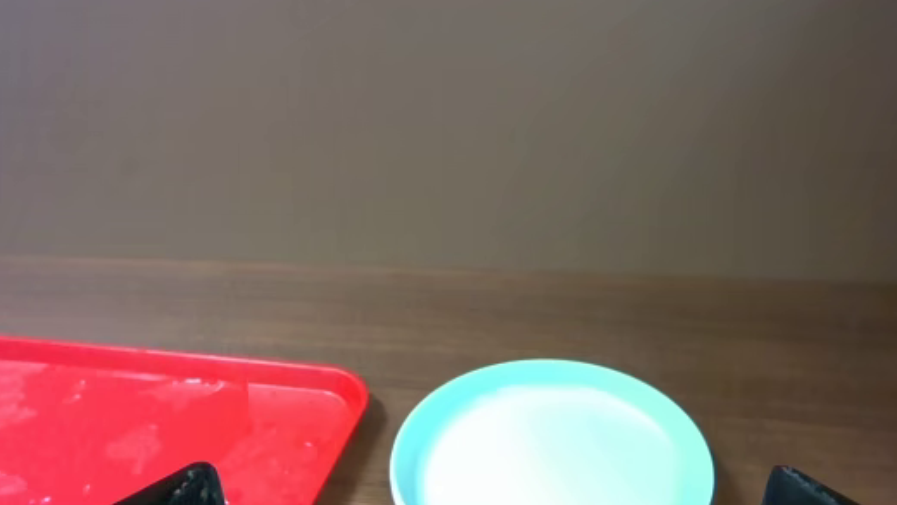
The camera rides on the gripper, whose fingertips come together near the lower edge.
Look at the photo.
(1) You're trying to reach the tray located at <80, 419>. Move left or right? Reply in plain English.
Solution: Going by the photo, left.
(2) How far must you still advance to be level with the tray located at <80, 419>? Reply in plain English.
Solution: Something like 242 mm.
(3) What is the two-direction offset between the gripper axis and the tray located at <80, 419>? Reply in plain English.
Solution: It's 292 mm to the left and 177 mm down in the gripper's frame.
